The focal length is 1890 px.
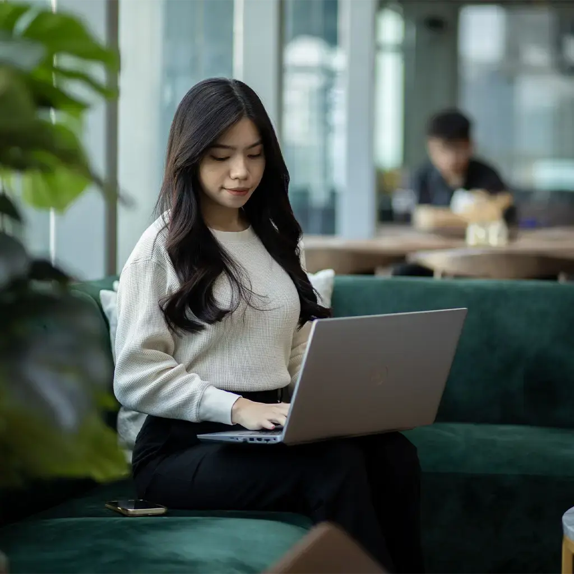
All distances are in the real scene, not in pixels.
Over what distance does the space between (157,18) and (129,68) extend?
66 cm

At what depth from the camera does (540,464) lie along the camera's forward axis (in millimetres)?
4656

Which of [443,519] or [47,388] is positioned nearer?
[47,388]

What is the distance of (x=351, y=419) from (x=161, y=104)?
376 centimetres

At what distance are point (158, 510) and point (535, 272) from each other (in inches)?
185

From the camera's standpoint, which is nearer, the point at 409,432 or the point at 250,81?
the point at 409,432

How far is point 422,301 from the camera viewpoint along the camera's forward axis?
5664 millimetres

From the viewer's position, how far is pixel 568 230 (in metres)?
12.3

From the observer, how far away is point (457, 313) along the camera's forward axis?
12.6 feet

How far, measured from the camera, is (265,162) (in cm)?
431

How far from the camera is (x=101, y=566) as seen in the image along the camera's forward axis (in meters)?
3.02

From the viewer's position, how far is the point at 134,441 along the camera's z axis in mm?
4460

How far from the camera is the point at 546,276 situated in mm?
8535

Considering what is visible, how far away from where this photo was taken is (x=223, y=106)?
4.02 meters

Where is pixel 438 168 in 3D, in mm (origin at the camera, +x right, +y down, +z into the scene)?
(834, -655, 10414)

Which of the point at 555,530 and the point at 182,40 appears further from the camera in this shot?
the point at 182,40

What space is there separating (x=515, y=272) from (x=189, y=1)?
71.7 inches

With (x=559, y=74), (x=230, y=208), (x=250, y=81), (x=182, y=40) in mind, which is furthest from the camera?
(x=559, y=74)

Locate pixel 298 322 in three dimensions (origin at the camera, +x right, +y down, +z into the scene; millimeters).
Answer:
(27, 81, 4362)

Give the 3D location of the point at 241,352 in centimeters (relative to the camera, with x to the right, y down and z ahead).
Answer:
(-10, 14, 397)

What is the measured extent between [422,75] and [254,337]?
17284 millimetres

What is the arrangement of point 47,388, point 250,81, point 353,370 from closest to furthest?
point 47,388 < point 353,370 < point 250,81

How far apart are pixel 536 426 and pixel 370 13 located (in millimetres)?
6633
